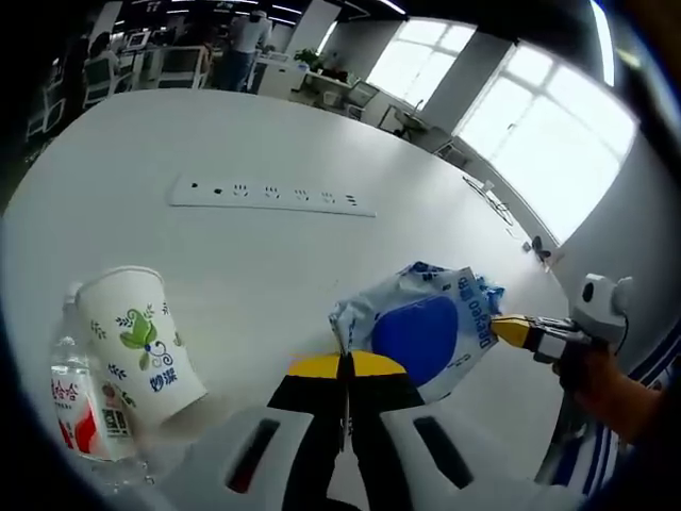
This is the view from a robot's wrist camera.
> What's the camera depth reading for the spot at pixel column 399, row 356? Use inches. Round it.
6
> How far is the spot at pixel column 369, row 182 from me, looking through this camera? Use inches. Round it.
17
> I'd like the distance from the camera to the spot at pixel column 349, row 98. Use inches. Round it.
95
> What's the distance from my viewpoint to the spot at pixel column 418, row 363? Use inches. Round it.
6
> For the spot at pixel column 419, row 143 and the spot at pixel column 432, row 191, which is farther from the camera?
spot at pixel column 419, row 143
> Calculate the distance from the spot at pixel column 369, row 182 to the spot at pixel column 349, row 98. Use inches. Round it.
107
